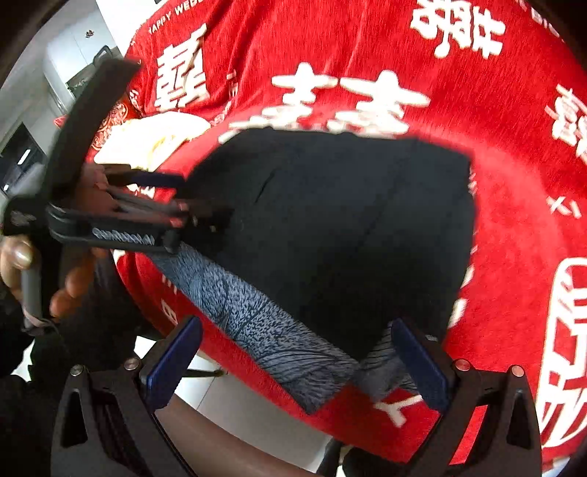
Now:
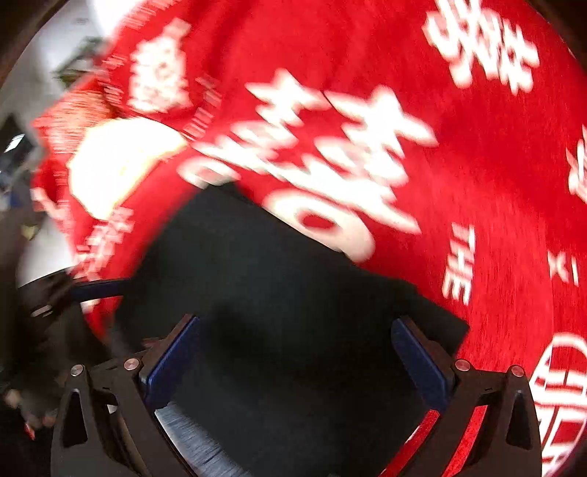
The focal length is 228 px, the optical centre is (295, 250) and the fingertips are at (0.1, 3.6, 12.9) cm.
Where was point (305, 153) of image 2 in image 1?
[323, 119]
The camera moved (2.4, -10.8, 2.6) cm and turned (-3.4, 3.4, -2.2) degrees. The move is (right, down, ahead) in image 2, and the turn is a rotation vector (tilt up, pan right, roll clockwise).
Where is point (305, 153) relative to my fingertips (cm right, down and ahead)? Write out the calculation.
Same point in image 1: (323, 119)
Lens distortion: too large to triangulate
Depth by eye ~ 30.4 cm
Right of the camera ~ 1.4 cm
Down from the camera ~ -13.9 cm
From the fingertips = (right, down, depth) - fingertips = (1.4, -13.9, 30.4) - (0.1, 3.6, 12.9) = (1.3, -17.5, 17.5) cm
Between the fingers? no
